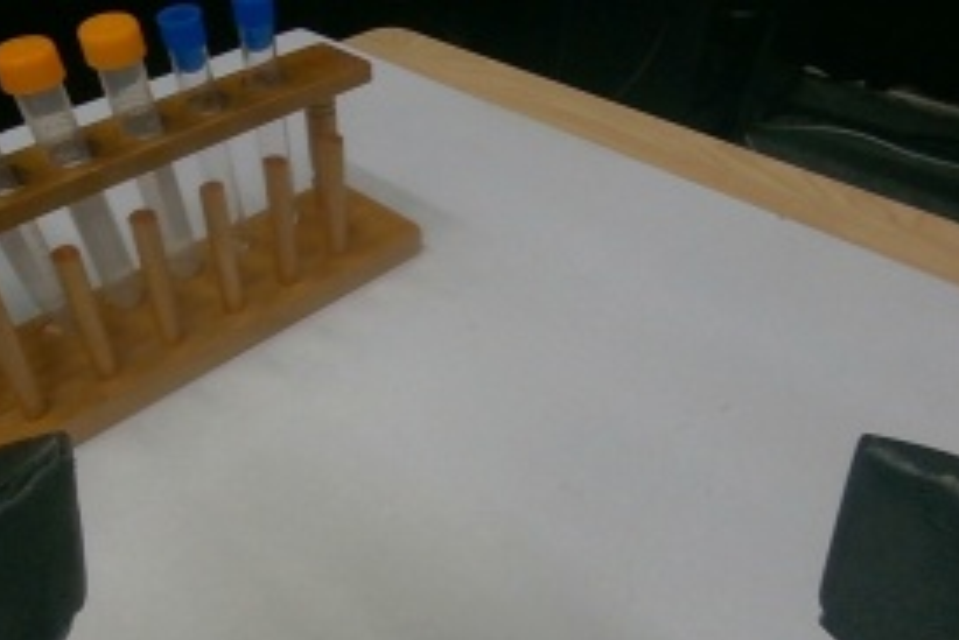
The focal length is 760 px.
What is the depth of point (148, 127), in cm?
28.8
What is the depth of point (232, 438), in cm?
29.5
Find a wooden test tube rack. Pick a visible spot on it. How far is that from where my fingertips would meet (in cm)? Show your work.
Where the fingertips would meet: pixel (433, 463), depth ≈ 11.2 cm
Wooden test tube rack: pixel (43, 379), depth ≈ 30.0 cm
Ahead = object depth − fingertip depth = 30.0 − 11.2 = 18.8 cm
Right of the fingertips ≈ -13.9 cm
Down from the fingertips ≈ -2.2 cm
Distance = √(ahead² + right² + down²) = √(18.8² + (-13.9)² + (-2.2)²) = 23.5 cm
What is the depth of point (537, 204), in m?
0.409
